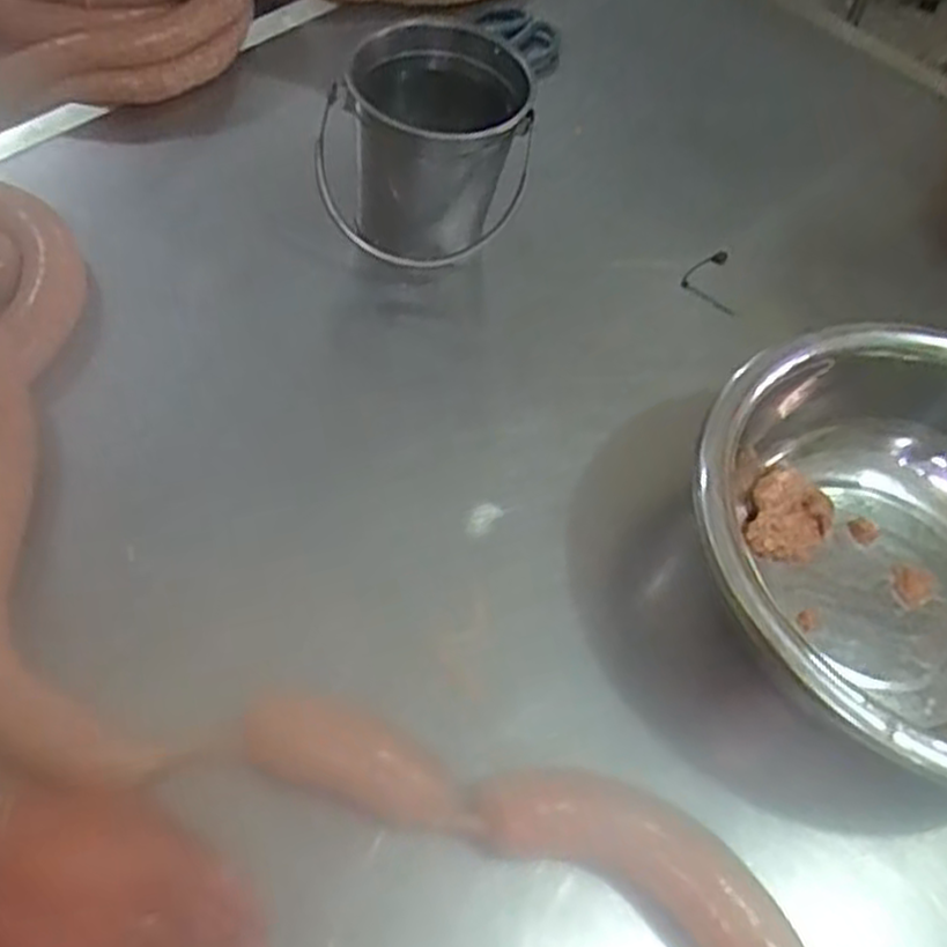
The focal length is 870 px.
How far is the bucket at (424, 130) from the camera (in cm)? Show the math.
Edges: (424, 18), (424, 270)
Actual size: about 19.8 cm
Size in pixels = 270 - 18 = 252 px
Distance = focal length * actual size / size in pixels = 870 * 19.8 / 252 = 68.4 cm
